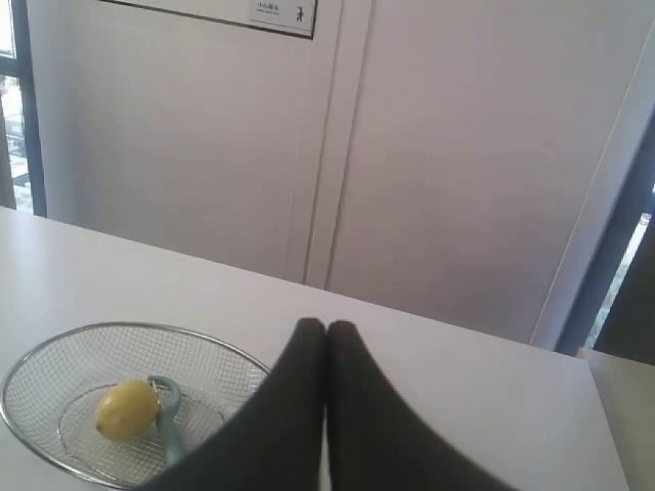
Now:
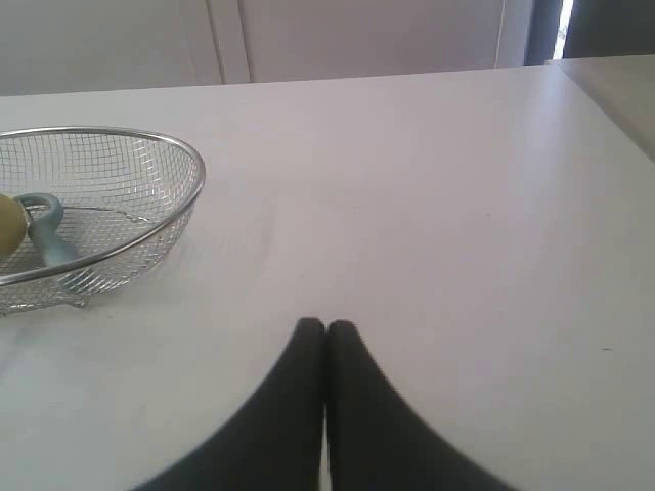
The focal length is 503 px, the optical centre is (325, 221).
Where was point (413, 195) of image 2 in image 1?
hidden
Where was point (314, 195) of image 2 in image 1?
hidden
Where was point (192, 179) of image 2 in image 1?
hidden
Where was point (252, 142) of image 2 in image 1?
hidden
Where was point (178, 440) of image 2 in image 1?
out of view
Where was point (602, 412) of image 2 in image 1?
out of view
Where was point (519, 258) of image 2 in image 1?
out of view
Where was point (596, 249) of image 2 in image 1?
out of view
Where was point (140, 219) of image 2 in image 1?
hidden
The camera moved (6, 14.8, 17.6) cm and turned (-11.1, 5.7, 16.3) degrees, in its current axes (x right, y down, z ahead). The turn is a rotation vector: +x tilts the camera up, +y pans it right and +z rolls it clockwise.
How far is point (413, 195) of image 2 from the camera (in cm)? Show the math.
In image 1: hidden, so can't triangulate
Depth ~ 44.0 cm
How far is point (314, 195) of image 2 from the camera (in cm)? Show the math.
In image 1: hidden, so can't triangulate
Depth ~ 45.6 cm
